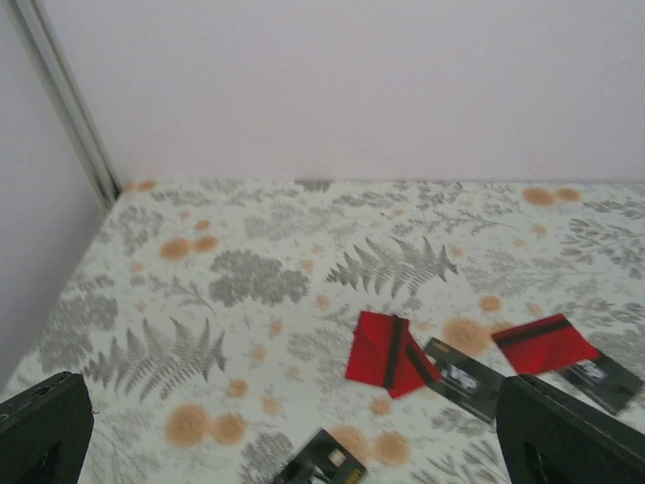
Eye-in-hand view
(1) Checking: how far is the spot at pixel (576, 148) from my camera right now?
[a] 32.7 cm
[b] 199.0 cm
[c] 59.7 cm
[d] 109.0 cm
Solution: [c] 59.7 cm
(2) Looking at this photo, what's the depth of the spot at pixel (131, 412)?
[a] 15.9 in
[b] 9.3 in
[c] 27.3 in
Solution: [a] 15.9 in
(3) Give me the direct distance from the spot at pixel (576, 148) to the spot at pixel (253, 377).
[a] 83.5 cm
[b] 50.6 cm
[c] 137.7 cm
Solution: [b] 50.6 cm
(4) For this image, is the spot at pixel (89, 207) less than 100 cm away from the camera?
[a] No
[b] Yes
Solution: [b] Yes
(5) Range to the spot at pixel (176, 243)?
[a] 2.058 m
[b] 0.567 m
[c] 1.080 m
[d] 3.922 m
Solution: [b] 0.567 m
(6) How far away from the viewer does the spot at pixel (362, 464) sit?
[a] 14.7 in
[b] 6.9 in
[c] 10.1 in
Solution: [a] 14.7 in
